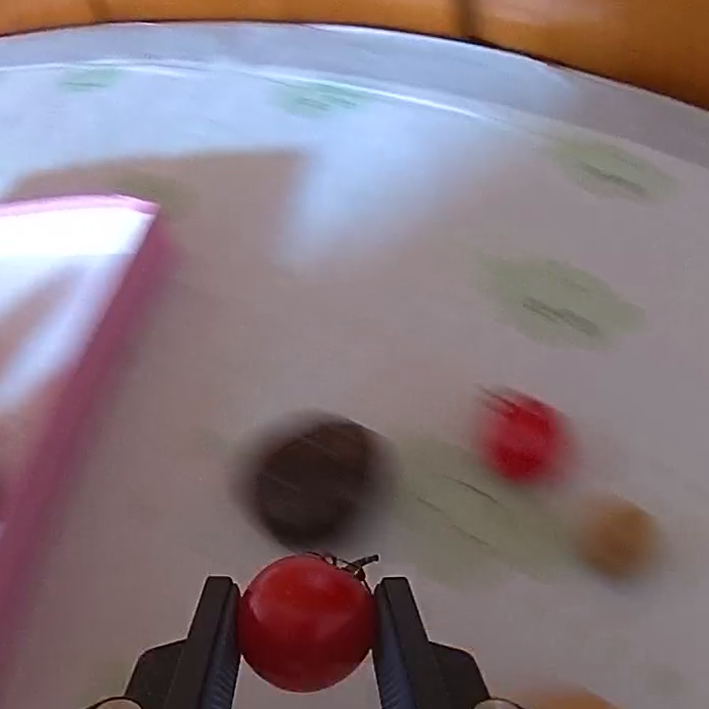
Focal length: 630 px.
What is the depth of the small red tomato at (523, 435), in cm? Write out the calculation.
Real size: about 2.7 cm
Edges: (523, 395), (523, 480)
Size in pixels = 480 - 395 = 85 px
Distance = focal length * real size / size in pixels = 630 * 2.7 / 85 = 20.0 cm
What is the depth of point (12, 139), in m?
0.387
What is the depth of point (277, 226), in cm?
27.8
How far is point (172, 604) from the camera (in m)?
0.199
